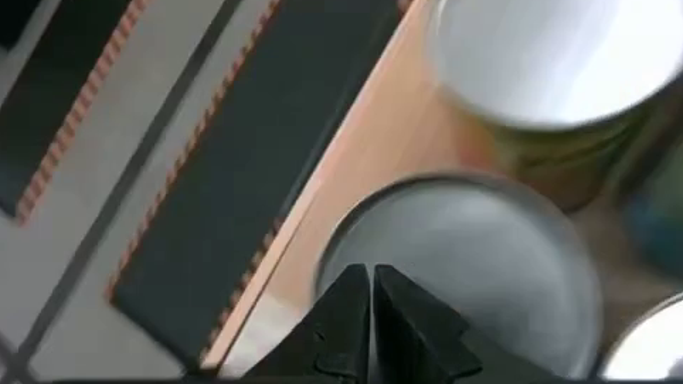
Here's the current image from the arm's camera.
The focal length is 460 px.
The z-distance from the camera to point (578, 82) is 11.1 centimetres.
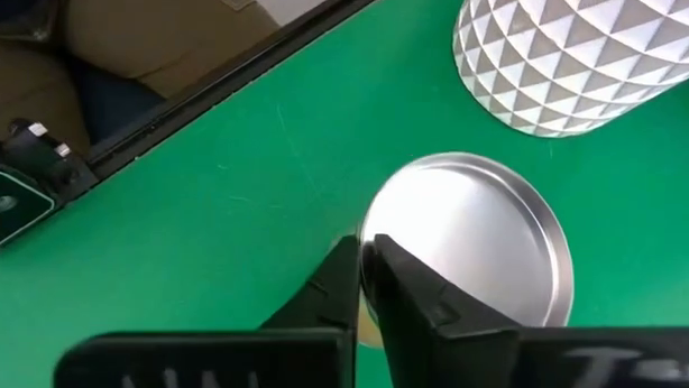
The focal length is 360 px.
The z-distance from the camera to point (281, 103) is 22.0 centimetres.
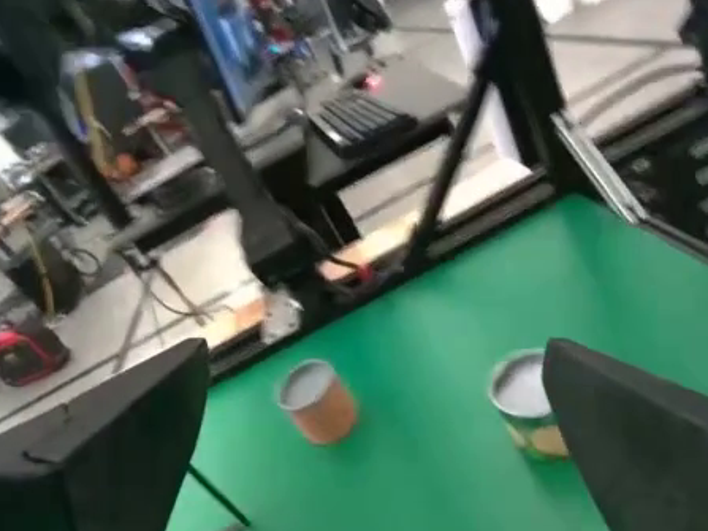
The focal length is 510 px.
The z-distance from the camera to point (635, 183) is 67.3 centimetres.
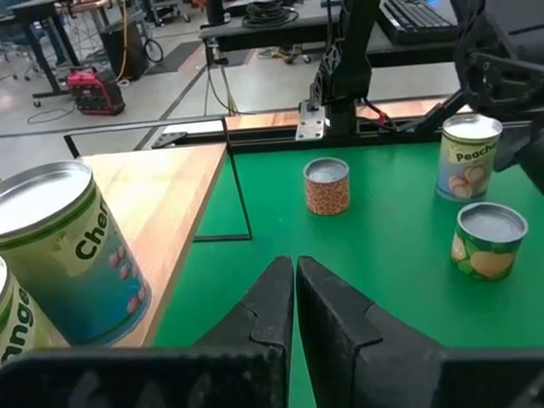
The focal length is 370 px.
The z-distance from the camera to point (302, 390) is 33.0 centimetres.
